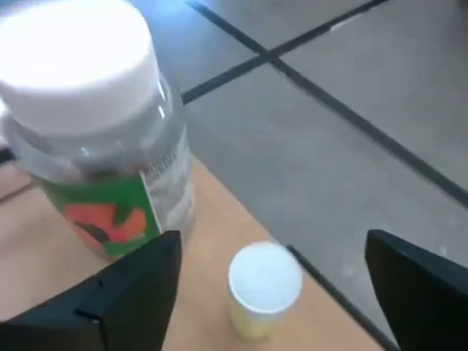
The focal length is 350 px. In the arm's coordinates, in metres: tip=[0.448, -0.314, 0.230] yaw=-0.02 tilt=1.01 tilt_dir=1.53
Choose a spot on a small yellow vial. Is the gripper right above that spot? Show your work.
Small yellow vial: pixel (262, 283)
Going straight down, the gripper lands at: (277, 272)
Error right in the picture ~ -0.006 m
Error up in the picture ~ -0.004 m
Picture right, in the arm's axes = (cos(yaw), sin(yaw)) = (cos(-0.02), sin(-0.02)) = (1.000, -0.020)
Picture up, in the arm's axes = (-sin(yaw), cos(yaw)) = (0.020, 1.000)
Move = error right * picture right + error up * picture up = -0.006 * (1.000, -0.020) + (-0.004) * (0.020, 1.000) = (-0.006, -0.004) m
Target = tip + move = (0.448, -0.314) + (-0.006, -0.004) = (0.442, -0.318) m
Distance to move = sqrt((-0.006)**2 + (-0.004)**2) = 0.007 m
Lined up (within 0.02 m)? 0.007 < 0.02, so yes
